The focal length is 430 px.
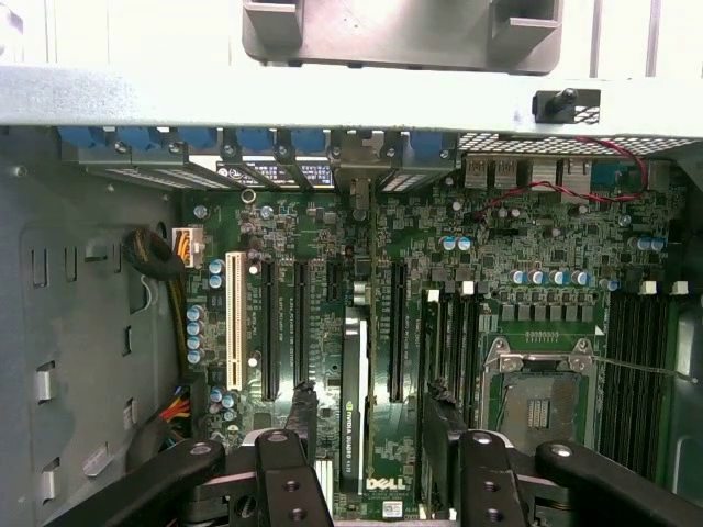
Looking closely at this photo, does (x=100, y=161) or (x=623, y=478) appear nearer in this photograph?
(x=623, y=478)

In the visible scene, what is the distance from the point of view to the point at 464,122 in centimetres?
12.2

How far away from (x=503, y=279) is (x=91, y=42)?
1.012ft

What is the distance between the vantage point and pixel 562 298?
0.28 metres

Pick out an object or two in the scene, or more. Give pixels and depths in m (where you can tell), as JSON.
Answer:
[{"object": "CPU socket", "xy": [539, 400], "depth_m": 0.284}, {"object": "gpu", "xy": [352, 407]}]

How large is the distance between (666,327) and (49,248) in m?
0.34

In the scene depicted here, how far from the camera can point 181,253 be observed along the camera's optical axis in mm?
243

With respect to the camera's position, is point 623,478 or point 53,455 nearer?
point 623,478

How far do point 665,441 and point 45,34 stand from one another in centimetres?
48.9

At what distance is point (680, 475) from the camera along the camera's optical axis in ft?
0.93

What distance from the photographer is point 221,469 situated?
9.3cm

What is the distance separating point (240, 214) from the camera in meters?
0.27

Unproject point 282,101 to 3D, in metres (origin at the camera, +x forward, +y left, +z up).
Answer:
(0.121, 0.019, 0.047)

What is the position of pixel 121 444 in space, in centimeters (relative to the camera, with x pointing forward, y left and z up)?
(21.4, 11.5, -8.8)

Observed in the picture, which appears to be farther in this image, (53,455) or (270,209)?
(270,209)

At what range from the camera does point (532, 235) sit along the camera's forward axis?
276mm

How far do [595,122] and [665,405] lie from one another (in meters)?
0.25

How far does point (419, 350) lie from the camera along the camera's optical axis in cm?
28.0
